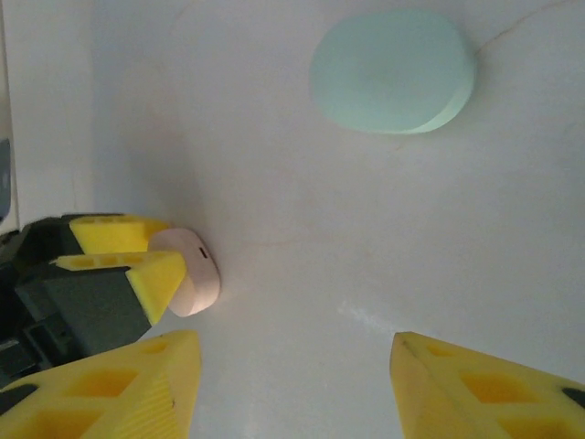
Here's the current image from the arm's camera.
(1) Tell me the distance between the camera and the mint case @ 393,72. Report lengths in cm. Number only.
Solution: 12.2
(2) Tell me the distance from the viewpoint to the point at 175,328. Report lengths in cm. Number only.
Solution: 28.4
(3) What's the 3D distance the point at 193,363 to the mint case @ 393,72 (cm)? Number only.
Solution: 10.9
